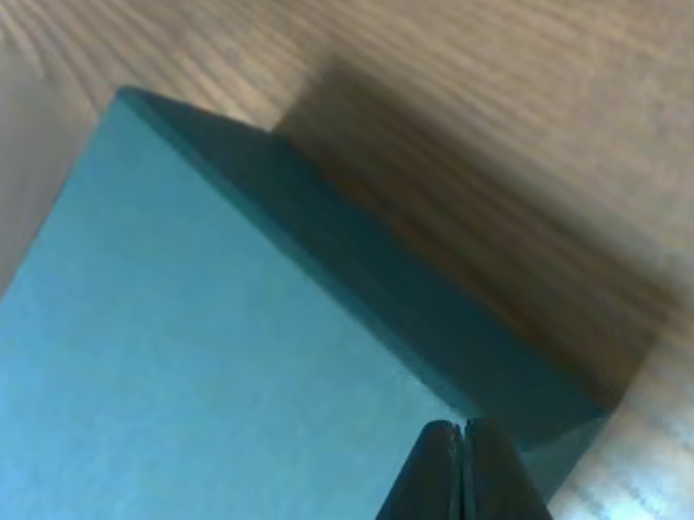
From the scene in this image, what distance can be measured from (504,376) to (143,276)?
12.7 centimetres

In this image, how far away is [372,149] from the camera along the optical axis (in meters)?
0.299

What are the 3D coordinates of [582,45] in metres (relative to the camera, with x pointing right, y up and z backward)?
(0.088, 0.080, -0.243)

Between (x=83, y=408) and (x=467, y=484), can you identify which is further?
(x=83, y=408)

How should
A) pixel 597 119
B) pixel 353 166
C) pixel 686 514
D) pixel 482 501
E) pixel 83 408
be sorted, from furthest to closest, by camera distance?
pixel 353 166 > pixel 83 408 > pixel 597 119 > pixel 686 514 > pixel 482 501

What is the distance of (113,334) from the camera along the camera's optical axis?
10.03 inches

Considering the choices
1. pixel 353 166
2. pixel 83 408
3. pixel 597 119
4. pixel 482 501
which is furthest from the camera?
pixel 353 166

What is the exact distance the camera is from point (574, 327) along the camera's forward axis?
9.47 inches

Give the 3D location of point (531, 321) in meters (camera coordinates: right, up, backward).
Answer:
(0.069, -0.023, -0.250)

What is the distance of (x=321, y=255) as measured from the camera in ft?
0.731

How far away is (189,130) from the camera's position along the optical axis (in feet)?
0.872

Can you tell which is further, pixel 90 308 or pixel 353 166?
pixel 353 166

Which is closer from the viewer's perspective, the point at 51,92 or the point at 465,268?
the point at 465,268

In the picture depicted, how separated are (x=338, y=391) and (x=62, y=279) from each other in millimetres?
131

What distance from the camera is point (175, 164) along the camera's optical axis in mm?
248

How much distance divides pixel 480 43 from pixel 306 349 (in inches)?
5.71

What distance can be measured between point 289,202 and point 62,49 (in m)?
0.268

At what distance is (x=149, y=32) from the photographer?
39.5 cm

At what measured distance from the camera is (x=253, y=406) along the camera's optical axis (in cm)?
21.5

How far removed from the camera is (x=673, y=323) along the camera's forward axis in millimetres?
219

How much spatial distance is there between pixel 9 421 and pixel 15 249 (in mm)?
201

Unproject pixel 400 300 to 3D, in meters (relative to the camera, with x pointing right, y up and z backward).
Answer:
(0.018, -0.013, -0.223)

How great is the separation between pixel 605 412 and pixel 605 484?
2.5 cm
